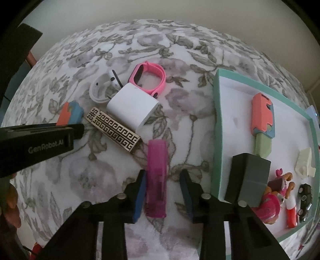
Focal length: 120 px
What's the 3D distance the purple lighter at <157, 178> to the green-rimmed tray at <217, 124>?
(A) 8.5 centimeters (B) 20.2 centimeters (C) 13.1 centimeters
(A) 8.5 centimeters
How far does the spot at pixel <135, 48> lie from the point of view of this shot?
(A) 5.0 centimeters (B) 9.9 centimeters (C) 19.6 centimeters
(C) 19.6 centimeters
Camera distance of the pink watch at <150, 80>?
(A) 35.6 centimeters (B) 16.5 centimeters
(B) 16.5 centimeters
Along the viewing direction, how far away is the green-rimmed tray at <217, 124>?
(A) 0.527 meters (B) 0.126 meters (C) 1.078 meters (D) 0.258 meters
(B) 0.126 meters
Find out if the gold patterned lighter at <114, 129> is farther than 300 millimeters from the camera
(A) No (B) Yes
(A) No
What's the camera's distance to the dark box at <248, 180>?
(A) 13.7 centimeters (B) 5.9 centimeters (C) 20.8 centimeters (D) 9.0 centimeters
(D) 9.0 centimeters
